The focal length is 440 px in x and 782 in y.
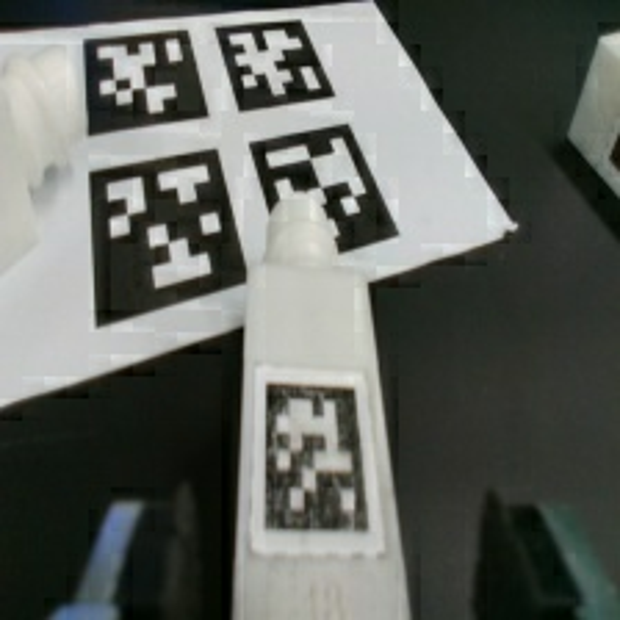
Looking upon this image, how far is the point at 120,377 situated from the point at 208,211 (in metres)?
0.05

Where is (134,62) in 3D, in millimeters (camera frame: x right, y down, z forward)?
(-83, -63, 203)

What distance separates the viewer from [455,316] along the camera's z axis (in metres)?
0.15

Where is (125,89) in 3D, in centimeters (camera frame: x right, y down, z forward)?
(-8.2, -5.3, 19.2)

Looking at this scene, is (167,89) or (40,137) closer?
(40,137)

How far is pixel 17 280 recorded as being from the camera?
0.453ft

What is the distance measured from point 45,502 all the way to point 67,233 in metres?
0.06

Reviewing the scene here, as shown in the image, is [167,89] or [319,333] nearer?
[319,333]

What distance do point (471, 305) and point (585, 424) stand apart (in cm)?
4.1

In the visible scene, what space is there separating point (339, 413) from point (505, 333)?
9.0 cm

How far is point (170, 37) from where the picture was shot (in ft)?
0.71

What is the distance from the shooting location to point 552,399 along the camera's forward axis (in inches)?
5.62

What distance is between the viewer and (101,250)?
5.83 inches

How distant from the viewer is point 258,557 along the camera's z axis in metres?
0.07

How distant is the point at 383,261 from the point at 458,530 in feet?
0.21

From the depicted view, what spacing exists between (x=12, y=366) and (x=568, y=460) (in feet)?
0.54

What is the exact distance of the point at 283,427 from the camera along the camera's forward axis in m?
0.09

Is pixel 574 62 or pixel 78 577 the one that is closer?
pixel 78 577

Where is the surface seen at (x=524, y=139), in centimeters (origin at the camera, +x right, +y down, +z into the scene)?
(10.3, -4.6, 21.5)

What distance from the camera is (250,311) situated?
0.10 meters

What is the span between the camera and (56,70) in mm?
146

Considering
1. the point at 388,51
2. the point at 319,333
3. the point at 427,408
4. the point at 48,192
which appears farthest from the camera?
the point at 388,51

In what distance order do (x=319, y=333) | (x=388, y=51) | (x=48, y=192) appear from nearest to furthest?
1. (x=319, y=333)
2. (x=48, y=192)
3. (x=388, y=51)
